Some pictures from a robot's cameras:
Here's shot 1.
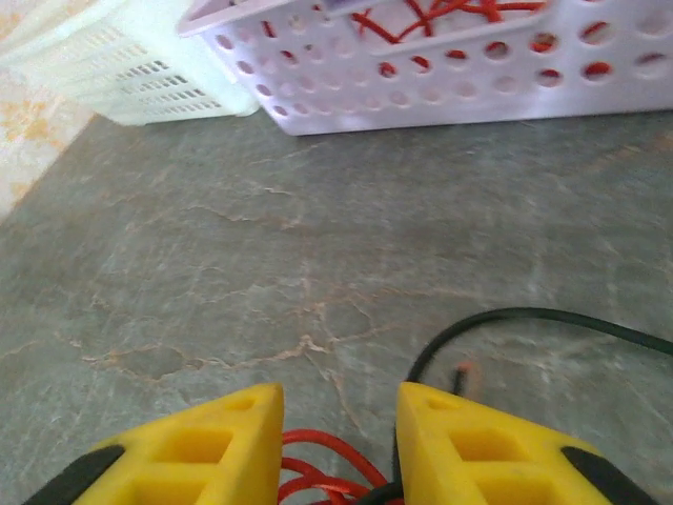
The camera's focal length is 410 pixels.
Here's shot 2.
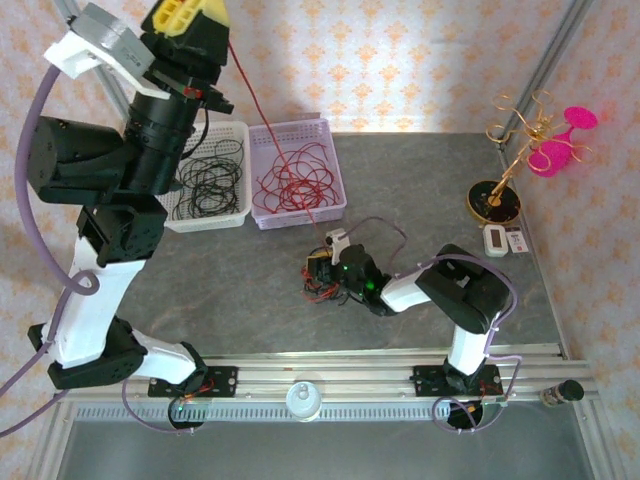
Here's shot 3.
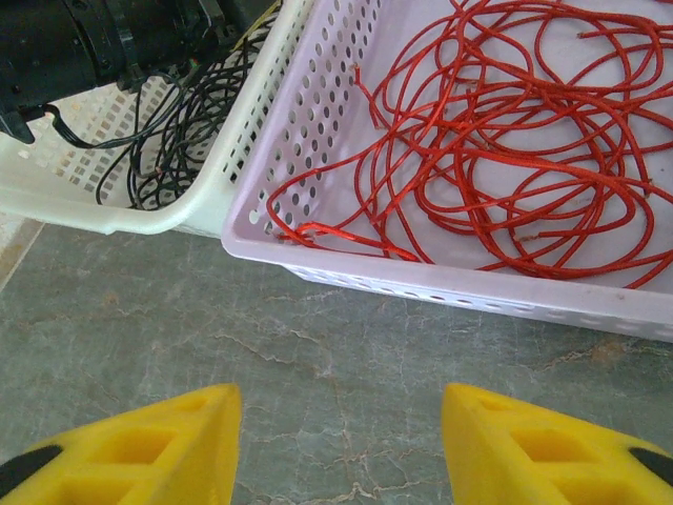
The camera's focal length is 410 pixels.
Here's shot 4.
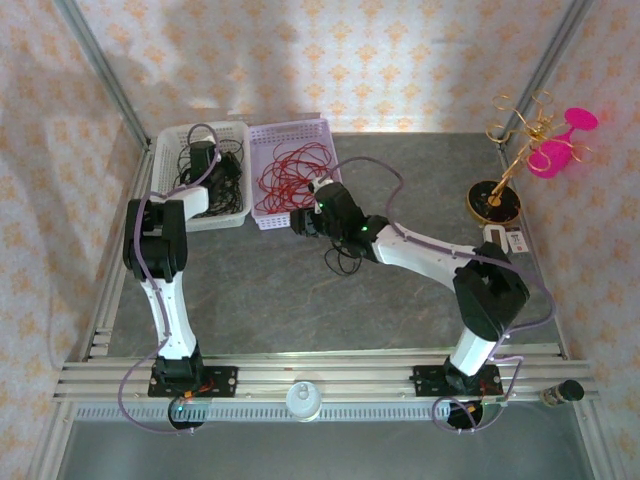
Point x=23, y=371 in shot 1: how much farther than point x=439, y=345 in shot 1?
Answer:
Approximately 116 mm
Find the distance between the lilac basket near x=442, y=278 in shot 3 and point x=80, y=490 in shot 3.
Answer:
Approximately 138 mm
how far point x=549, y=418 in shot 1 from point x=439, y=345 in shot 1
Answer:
Approximately 38 mm
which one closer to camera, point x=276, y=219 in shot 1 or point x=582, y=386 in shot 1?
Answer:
Point x=582, y=386 in shot 1
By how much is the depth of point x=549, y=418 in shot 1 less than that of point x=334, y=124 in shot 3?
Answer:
202 mm
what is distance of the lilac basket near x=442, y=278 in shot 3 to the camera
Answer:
Approximately 169 mm
